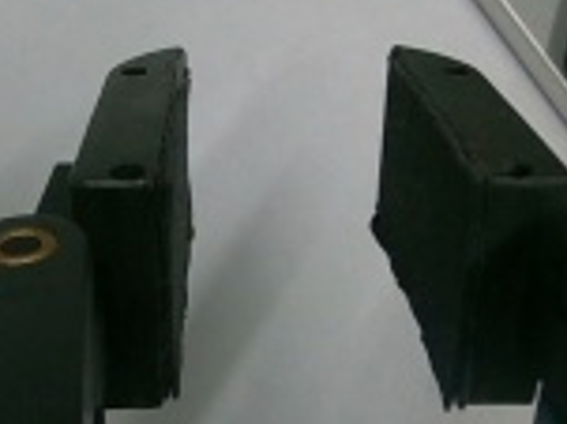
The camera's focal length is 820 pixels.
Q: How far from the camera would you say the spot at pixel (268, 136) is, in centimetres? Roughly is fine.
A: roughly 15 cm
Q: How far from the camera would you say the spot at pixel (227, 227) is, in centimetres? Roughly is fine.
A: roughly 14 cm
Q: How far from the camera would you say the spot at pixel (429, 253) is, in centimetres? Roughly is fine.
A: roughly 9 cm
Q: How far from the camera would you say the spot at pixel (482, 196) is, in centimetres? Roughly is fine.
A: roughly 8 cm
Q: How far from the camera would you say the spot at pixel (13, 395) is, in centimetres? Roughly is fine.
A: roughly 6 cm
